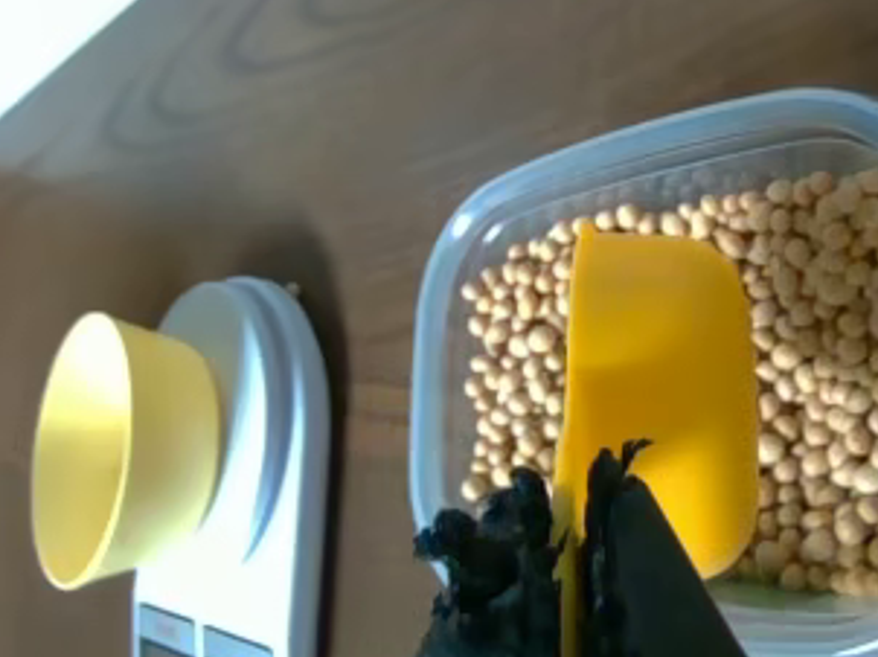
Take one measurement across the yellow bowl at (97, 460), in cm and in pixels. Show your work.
Real span ~ 10.2 cm
Opposite edges: (125, 324), (125, 571)
Span in pixels = 571 - 324 = 247 px
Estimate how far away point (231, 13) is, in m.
0.596
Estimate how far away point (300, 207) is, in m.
0.485
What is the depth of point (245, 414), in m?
0.409
